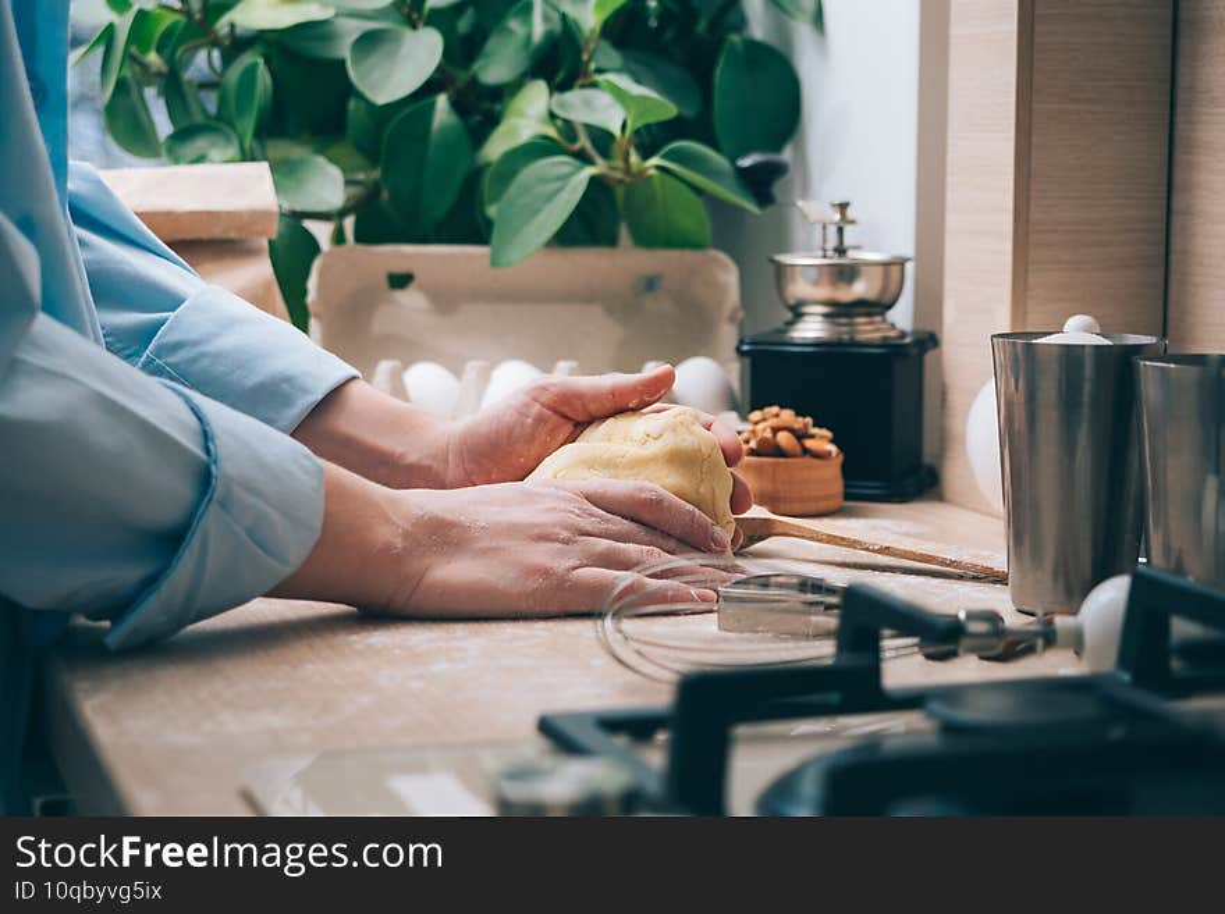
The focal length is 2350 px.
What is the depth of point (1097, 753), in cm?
82.9
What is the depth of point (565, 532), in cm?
115.5
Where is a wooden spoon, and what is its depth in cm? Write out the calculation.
Position in the image: (862, 546)
Endpoints: (737, 520), (1007, 573)
Apparent size = √((1007 - 737)² + (573 - 520)²) = 275 px
Actual size ≈ 15.5 cm
Distance from the camera = focal length × actual size / apparent size = 2350 × 15.5 / 275 = 132.5 cm
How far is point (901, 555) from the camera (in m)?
1.269
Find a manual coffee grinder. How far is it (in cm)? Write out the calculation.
Position in the image: (845, 359)
Endpoints: (801, 201), (890, 498)
Apparent size = √((890 - 801)² + (498 - 201)²) = 310 px
Actual size ≈ 21.0 cm
Distance from the camera = focal length × actual size / apparent size = 2350 × 21.0 / 310 = 159.2 cm
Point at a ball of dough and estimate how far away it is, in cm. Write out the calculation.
Position in the image: (650, 459)
Endpoints: (558, 448), (731, 476)
Apparent size = √((731 - 558)² + (476 - 448)²) = 175 px
Actual size ≈ 9.4 cm
Distance from the camera = focal length × actual size / apparent size = 2350 × 9.4 / 175 = 126.2 cm
